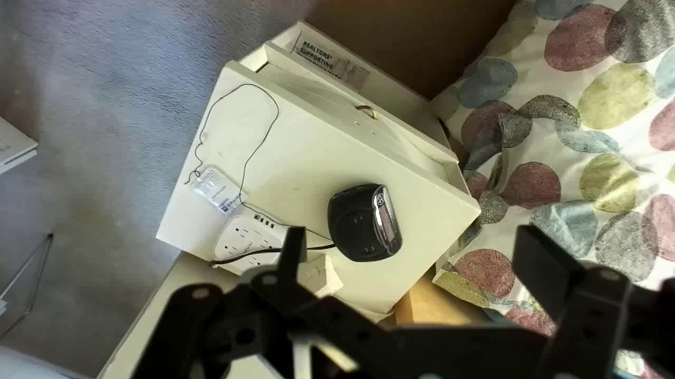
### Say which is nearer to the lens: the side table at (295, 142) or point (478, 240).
side table at (295, 142)

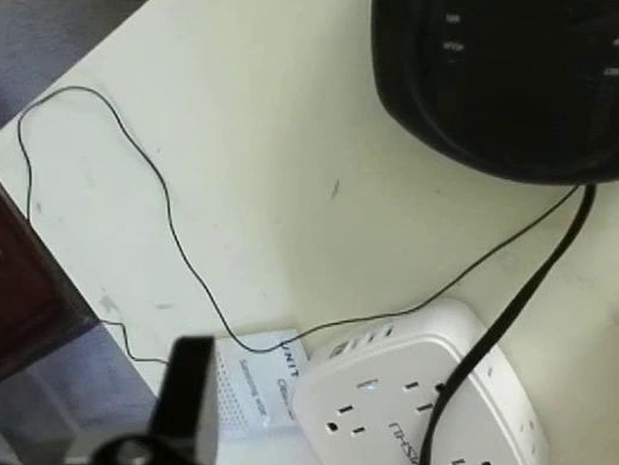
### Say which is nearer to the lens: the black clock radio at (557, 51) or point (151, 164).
black clock radio at (557, 51)

